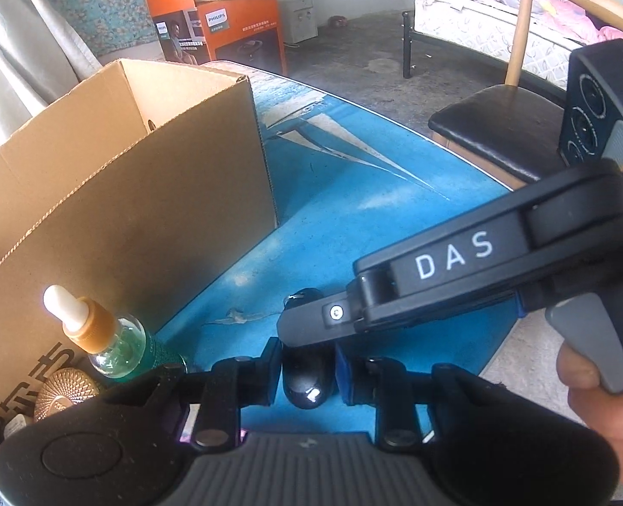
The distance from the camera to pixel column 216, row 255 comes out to 189 mm.
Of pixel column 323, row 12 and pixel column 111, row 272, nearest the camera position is pixel column 111, row 272.
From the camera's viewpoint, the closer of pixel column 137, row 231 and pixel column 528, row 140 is pixel column 137, row 231.
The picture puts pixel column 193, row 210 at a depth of 156 mm.
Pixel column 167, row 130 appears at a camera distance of 119 mm.
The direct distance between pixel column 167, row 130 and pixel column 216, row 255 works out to 88 mm.
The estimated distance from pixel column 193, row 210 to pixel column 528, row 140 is 471 mm.
